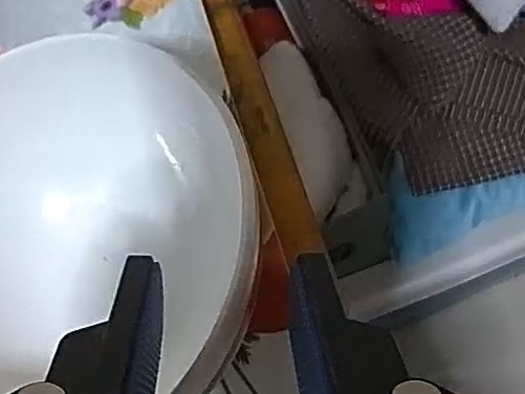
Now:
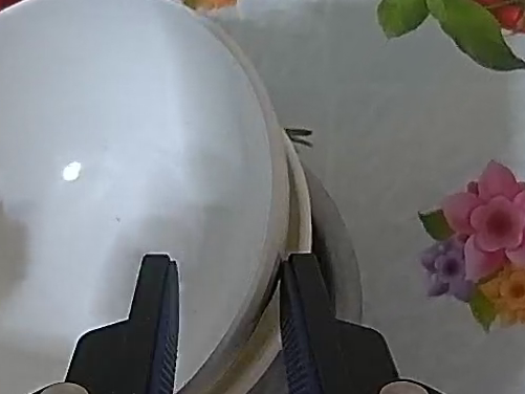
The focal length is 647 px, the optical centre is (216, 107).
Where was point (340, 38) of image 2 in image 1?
out of view
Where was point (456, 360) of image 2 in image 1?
out of view
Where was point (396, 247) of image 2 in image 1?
out of view
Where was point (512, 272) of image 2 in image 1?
out of view
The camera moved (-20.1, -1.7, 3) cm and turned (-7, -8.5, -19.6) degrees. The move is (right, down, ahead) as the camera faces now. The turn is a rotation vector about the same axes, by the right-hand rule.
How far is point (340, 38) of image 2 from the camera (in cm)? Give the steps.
Match in image 1: out of view, so can't triangulate
Estimated depth ~ 25.5 cm
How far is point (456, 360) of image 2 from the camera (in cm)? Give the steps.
Match in image 1: out of view, so can't triangulate
Estimated depth ~ 17.9 cm
